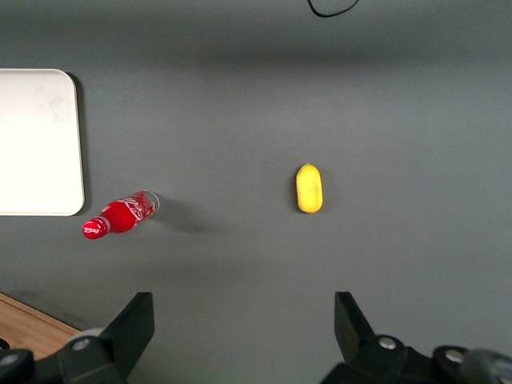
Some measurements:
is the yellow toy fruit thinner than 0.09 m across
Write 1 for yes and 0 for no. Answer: 1
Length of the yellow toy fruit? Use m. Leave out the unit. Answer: 0.086
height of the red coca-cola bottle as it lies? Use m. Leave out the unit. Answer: 0.183
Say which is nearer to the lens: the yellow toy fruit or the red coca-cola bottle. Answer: red coca-cola bottle
